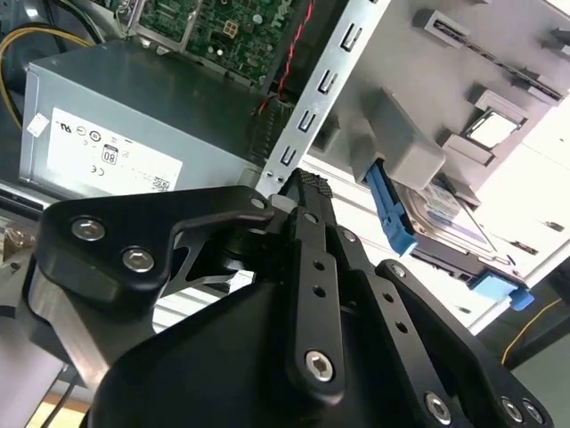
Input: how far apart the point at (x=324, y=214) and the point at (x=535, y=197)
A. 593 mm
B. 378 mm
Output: B. 378 mm
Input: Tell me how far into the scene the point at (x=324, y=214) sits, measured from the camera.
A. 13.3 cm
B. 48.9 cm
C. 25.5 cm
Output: A. 13.3 cm
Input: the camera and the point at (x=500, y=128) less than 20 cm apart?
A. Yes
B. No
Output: B. No
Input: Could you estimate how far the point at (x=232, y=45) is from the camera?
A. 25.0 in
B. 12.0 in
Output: B. 12.0 in
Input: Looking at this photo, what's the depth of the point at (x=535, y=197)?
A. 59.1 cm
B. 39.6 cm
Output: B. 39.6 cm
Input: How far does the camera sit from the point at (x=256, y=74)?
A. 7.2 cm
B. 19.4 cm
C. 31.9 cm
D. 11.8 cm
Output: C. 31.9 cm
